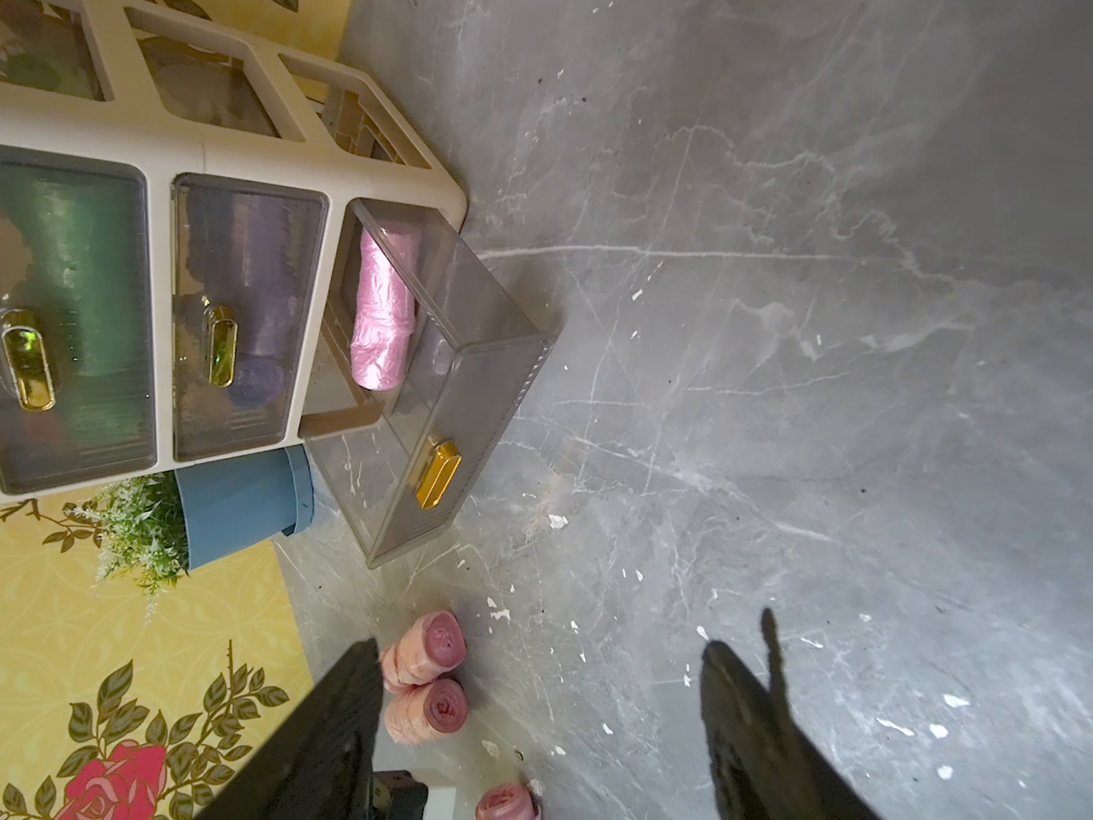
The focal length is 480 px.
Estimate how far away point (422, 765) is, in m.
0.46
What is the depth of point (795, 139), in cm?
17.5
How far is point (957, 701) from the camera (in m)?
0.16
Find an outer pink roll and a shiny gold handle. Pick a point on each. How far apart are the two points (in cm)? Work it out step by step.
Outer pink roll: at (381, 334), depth ≈ 32.5 cm
Shiny gold handle: at (23, 343), depth ≈ 21.0 cm
Offset across the image ≈ 12.3 cm
Depth offset = 32.5 - 21.0 = 11.5 cm
Total distance = √(offset across the image² + depth offset²) = √(12.3² + 11.5²) = 16.8 cm
